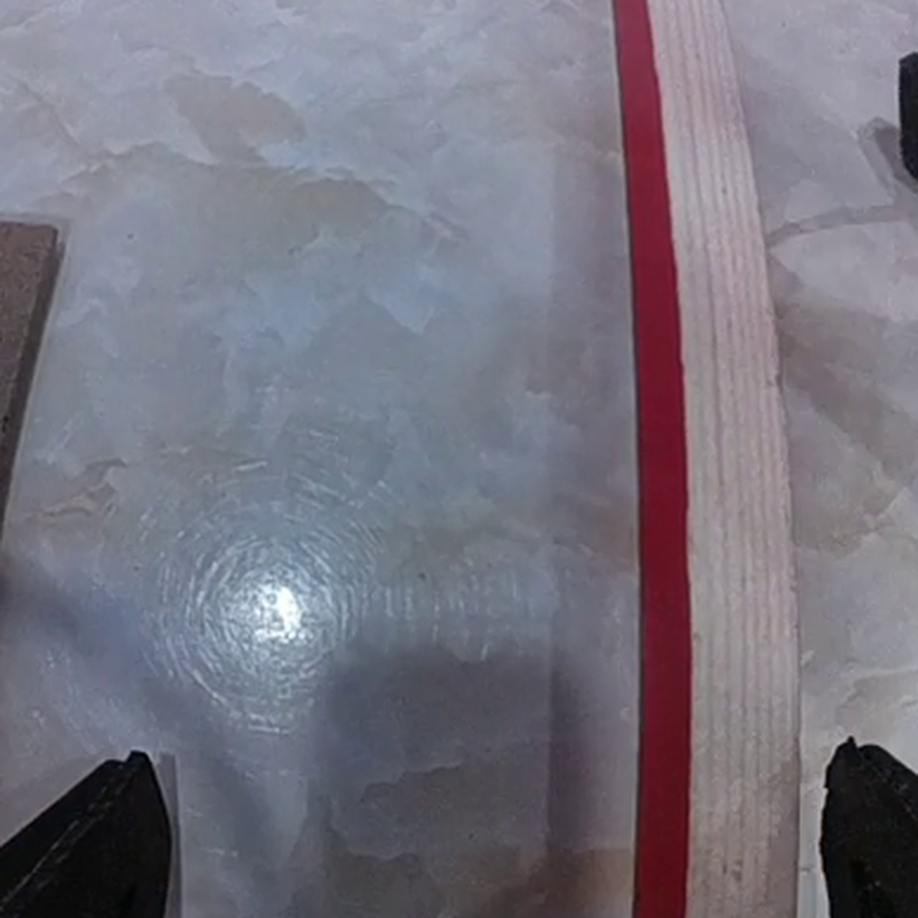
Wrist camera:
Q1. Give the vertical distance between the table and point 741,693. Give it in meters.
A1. 0.020

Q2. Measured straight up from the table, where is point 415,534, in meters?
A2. 0.000

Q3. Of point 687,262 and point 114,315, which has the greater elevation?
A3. point 687,262

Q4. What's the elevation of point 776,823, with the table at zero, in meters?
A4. 0.021

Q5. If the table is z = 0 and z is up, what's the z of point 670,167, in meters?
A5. 0.020

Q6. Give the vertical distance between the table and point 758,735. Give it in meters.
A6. 0.020

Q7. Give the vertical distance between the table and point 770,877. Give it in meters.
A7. 0.020

